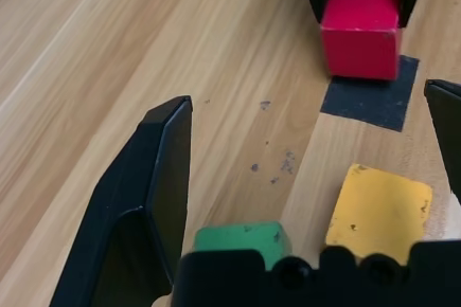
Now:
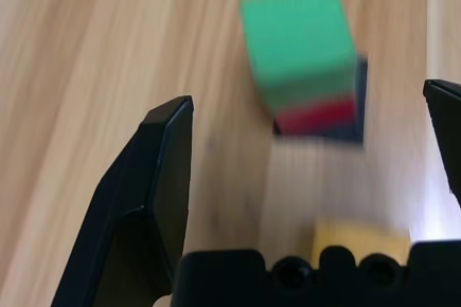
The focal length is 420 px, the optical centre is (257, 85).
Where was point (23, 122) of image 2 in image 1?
[112, 63]
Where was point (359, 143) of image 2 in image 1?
[400, 123]
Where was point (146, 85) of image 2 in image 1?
[220, 51]
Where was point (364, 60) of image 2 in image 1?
[414, 65]
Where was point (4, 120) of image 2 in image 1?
[97, 59]
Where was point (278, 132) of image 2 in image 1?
[327, 104]
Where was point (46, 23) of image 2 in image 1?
out of view
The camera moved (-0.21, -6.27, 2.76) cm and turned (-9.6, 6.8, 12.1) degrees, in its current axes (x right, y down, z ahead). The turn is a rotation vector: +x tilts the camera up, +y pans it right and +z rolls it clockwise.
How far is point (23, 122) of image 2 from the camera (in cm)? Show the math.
In image 1: (112, 63)
Lens distortion: small
Without the rotation = (112, 63) rotated by (9.6, -6.8, -12.1) degrees = (41, 28)
Disparity in y = 28 - 122 = -94 px
Pixels from centre = 28 - 85 = -57 px
Depth = (focal length * move down - pixels from centre * move ahead) / disparity = (420 * (-6.27) - (-57) * 2.76) / (-94) = (-2633.4 - (-157.32)) / (-94) = -2476.08 / (-94) = 26.3 cm
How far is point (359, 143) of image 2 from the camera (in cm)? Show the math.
In image 1: (400, 123)
Lens distortion: small
Without the rotation = (400, 123) rotated by (9.6, -6.8, -12.1) degrees = (344, 28)
Disparity in y = 28 - 143 = -115 px
Pixels from centre = 28 - 85 = -57 px
Depth = (focal length * move down - pixels from centre * move ahead) / disparity = (420 * (-6.27) - (-57) * 2.76) / (-115) = (-2633.4 - (-157.32)) / (-115) = -2476.08 / (-115) = 21.5 cm
